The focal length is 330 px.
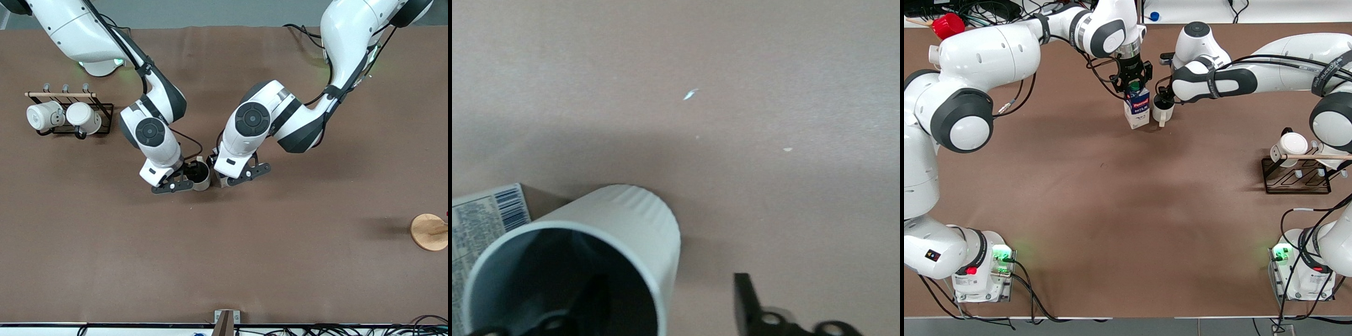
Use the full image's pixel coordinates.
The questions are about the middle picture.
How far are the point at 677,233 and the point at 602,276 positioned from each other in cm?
7.2

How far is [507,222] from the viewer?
0.672ft

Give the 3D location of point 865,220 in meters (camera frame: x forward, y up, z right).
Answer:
(0.204, -0.034, 0.122)

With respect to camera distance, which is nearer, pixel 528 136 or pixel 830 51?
pixel 830 51

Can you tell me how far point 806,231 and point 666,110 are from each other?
4.75 inches

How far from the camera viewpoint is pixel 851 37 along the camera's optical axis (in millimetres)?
190

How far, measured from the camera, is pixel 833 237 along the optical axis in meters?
0.208

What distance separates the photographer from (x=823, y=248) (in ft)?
0.687

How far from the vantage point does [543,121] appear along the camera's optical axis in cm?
22.0

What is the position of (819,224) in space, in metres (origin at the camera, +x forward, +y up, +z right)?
(0.208, -0.037, 0.094)

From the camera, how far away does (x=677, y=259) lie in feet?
0.675

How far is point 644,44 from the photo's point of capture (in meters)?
0.206

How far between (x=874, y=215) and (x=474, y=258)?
0.236 m

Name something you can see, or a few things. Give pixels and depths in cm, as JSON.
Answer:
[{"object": "cup", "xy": [631, 218], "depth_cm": 16.1}]

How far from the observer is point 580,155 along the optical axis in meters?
0.221

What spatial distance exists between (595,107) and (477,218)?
0.306ft

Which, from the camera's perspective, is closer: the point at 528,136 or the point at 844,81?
the point at 844,81
